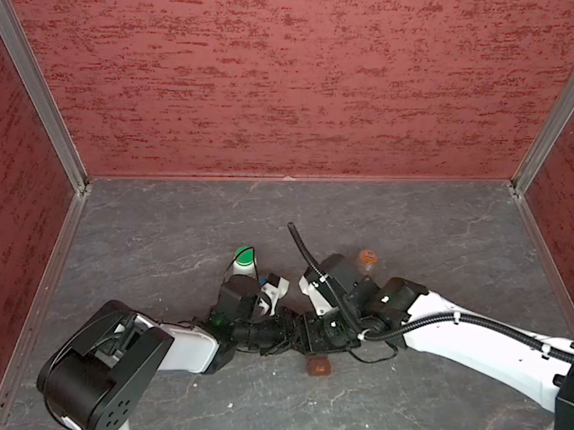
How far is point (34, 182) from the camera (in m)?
1.062
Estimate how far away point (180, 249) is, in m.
1.103
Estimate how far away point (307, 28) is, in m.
0.930
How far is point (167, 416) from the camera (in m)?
0.857
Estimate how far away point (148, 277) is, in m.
1.057
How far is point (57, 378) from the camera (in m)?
0.493
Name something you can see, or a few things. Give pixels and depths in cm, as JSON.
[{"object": "brown weekly pill organizer", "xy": [319, 365], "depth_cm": 86.5}]
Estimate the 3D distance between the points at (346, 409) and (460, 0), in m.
0.811
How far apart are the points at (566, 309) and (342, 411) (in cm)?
57.6
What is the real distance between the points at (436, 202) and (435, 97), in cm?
27.2
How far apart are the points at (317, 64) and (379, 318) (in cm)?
62.0
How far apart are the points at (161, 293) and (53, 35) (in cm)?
59.0
